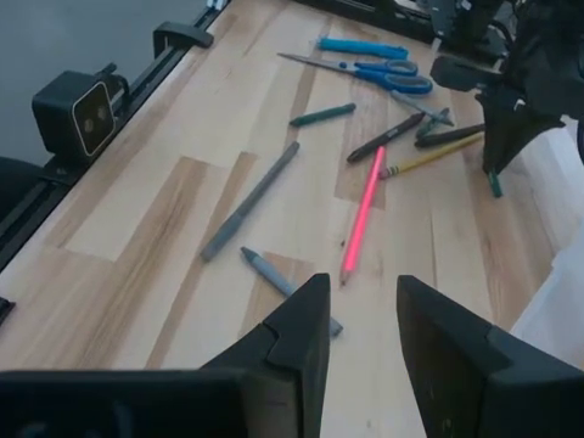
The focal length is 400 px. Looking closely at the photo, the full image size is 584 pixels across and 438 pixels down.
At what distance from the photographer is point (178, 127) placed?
1.178 feet

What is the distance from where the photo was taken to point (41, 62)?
5.707 ft

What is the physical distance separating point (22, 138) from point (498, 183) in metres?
1.564

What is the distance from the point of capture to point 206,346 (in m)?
0.234

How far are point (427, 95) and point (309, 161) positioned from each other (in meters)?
0.230

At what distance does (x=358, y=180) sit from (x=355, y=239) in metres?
0.074

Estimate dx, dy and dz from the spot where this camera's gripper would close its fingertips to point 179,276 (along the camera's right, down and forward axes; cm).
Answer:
(-9.2, 1.8, 15.3)

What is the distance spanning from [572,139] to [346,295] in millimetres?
440

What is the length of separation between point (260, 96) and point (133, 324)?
26.7cm

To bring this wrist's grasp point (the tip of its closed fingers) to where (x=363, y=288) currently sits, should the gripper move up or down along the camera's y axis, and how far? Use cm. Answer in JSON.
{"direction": "down", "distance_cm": 3.1}

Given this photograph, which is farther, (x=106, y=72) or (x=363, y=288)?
(x=106, y=72)

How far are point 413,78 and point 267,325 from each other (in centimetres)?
49.3

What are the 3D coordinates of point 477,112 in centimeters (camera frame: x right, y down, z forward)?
(23.9, -13.7, 48.9)

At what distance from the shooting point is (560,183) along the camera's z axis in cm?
42.1

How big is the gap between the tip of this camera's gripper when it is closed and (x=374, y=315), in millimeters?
170

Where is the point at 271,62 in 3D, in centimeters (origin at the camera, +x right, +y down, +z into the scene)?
(-2.2, -18.4, 46.9)

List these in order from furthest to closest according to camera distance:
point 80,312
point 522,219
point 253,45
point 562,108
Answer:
point 253,45 → point 522,219 → point 562,108 → point 80,312

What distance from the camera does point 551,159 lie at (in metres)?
0.452

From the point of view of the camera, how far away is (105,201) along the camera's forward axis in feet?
0.952

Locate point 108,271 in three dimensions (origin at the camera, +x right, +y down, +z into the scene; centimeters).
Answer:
(-11.2, 3.3, 25.5)

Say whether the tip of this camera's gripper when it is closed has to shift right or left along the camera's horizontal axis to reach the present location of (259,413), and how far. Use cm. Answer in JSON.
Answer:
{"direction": "left", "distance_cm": 2.4}

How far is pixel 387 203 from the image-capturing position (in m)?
0.343

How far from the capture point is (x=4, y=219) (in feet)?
0.873

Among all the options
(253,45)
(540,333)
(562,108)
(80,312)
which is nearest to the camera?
(80,312)

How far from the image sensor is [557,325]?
285mm

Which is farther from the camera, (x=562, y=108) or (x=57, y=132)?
(x=562, y=108)

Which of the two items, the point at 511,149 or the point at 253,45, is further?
the point at 253,45
